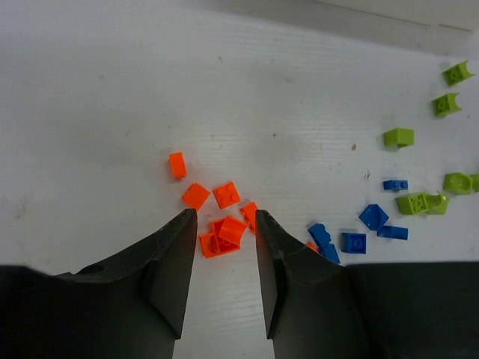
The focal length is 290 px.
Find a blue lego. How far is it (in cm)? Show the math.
Pixel: (373, 216)
Edges: (365, 208), (382, 225)
Apparent span = √((382 − 365)² + (225 − 208)²) = 24 px
Actual span ≈ 1.8 cm
Depth = focal length × actual span ÷ apparent span = 290 × 1.8 ÷ 24 = 21.8 cm
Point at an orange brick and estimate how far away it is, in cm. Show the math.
Pixel: (227, 196)
Edges: (221, 185), (231, 205)
Apparent span = √((231 − 221)² + (205 − 185)²) = 22 px
Actual span ≈ 1.6 cm
Depth = focal length × actual span ÷ apparent span = 290 × 1.6 ÷ 22 = 21.1 cm
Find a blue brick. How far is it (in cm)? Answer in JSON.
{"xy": [388, 231], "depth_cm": 23.4}
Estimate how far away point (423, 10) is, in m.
0.257
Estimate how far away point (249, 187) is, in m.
0.224
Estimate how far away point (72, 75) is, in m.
0.205
